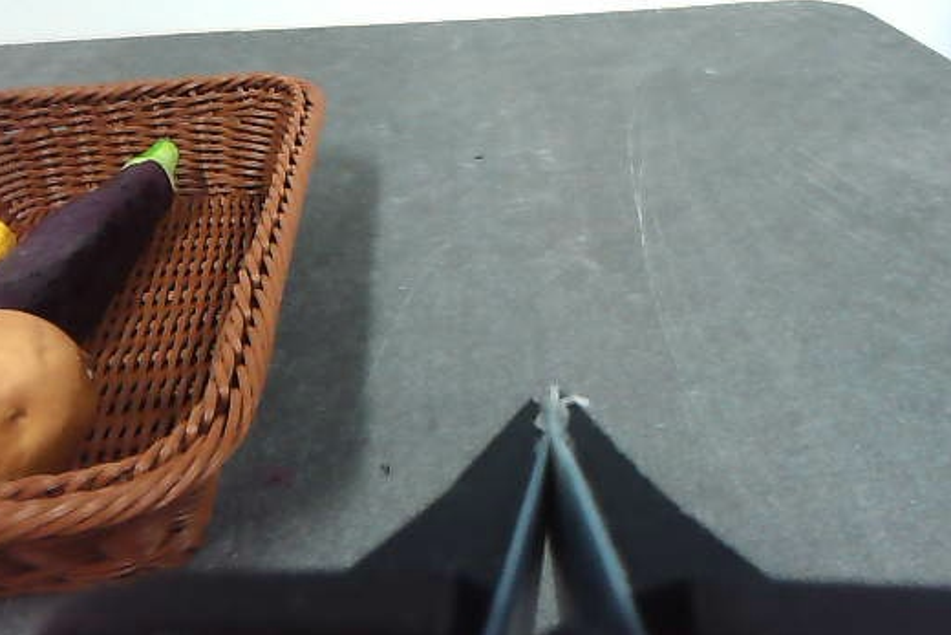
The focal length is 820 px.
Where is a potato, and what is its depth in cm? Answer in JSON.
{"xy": [15, 394], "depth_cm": 23.3}
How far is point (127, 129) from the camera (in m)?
0.42
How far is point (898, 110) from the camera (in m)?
0.57
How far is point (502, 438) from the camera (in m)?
0.11
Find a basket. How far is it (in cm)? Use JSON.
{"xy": [180, 299], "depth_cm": 36.1}
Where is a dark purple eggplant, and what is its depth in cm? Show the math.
Pixel: (79, 247)
Endpoints: (44, 217), (111, 302)
Span in pixels = √((111 − 44)² + (302 − 217)²) = 108 px
Actual span ≈ 4.3 cm
Depth = focal length × actual span / span in pixels = 820 × 4.3 / 108 = 32.6 cm
